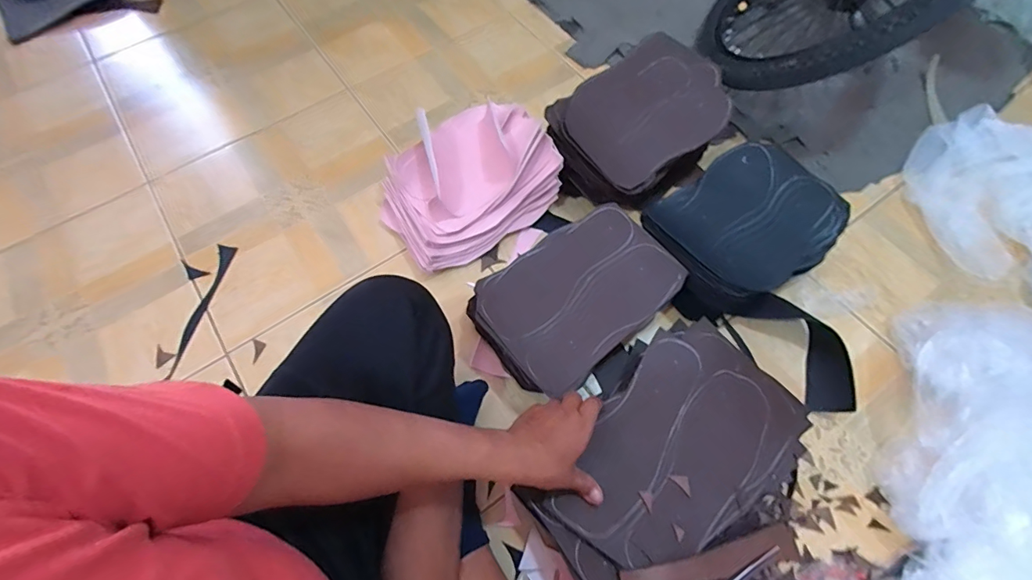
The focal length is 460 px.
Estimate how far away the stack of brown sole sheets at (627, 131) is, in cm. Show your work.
Opposite edges: (561, 189), (720, 75)
Actual span ≈ 33.0 cm
Span in pixels = sqrt((720 - 561)^2 + (189 - 75)^2) = 196 px
Distance = focal length * actual span / span in pixels = 460 * 33.0 / 196 = 77.4 cm
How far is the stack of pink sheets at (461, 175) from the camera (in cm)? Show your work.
Opposite edges: (382, 183), (561, 183)
Actual span ≈ 29.2 cm
Span in pixels = 561 - 382 = 179 px
Distance = focal length * actual span / span in pixels = 460 * 29.2 / 179 = 75.0 cm
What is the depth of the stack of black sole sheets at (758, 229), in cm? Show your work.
Opposite edges: (691, 310), (849, 205)
Actual span ≈ 29.1 cm
Span in pixels = sqrt((849 - 691)^2 + (310 - 205)^2) = 190 px
Distance = focal length * actual span / span in pixels = 460 * 29.1 / 190 = 70.5 cm
